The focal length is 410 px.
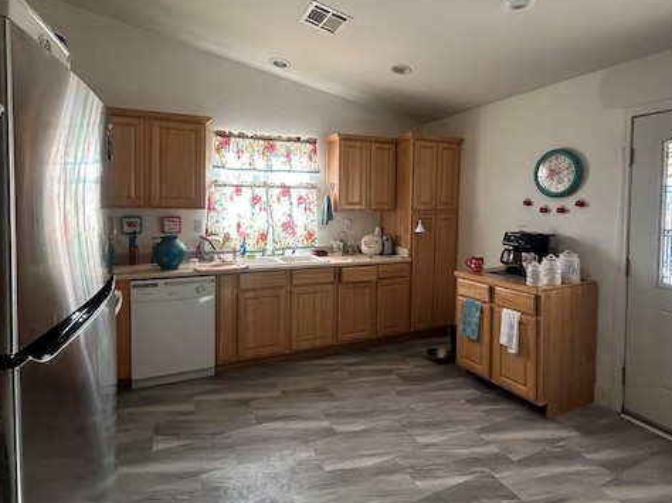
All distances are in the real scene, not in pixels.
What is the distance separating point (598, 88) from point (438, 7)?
1466 millimetres

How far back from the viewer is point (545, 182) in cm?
346

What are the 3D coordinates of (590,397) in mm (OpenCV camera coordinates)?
(1936, 1097, 3195)

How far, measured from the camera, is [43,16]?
10.8 feet

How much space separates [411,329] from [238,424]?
2206 mm

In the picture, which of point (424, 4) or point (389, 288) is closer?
point (424, 4)

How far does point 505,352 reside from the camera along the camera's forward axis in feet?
10.5

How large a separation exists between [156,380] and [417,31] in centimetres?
337

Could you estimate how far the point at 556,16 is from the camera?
93.2 inches

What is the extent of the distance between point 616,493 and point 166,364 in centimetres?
308

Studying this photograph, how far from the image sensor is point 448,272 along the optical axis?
15.4 feet

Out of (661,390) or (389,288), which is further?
(389,288)

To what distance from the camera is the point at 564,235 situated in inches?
132

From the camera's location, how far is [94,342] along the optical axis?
4.41 feet

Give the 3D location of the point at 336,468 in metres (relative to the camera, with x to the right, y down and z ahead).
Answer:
(0.01, 1.21, 2.43)

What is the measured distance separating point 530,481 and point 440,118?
373 cm

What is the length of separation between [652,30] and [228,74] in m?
3.47

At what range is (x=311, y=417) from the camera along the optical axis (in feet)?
9.79

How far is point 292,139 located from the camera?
4.38 m

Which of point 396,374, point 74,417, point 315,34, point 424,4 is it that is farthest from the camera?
point 396,374

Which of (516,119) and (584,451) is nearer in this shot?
(584,451)

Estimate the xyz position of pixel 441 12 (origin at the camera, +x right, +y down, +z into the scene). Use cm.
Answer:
(68, -155, 252)

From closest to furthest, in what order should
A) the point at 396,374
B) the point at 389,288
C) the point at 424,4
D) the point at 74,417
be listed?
the point at 74,417 < the point at 424,4 < the point at 396,374 < the point at 389,288
